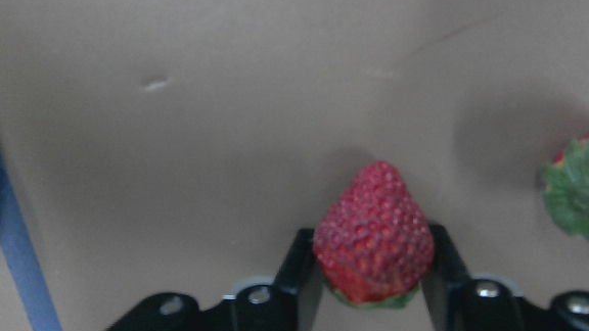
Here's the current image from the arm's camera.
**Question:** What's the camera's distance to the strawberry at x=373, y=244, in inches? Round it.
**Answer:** 5 in.

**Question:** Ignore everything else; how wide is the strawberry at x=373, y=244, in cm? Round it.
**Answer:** 3 cm.

